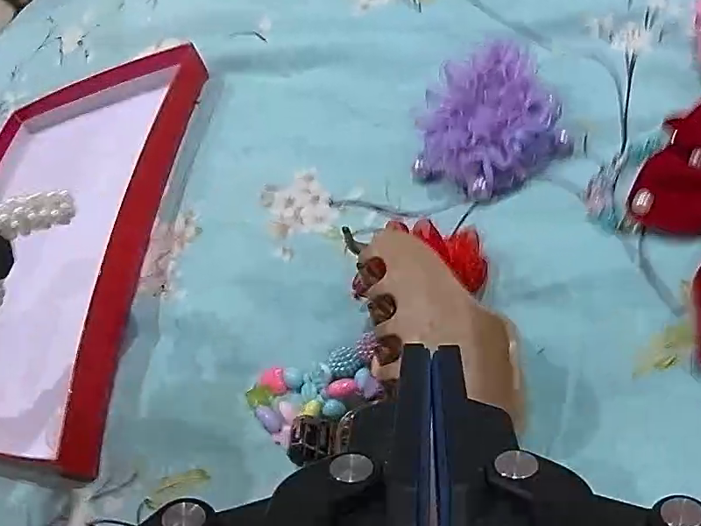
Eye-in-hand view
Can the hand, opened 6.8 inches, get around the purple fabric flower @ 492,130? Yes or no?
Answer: yes
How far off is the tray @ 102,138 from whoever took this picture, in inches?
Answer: 13.8 inches
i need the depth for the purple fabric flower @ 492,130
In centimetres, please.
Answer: 23.7 centimetres
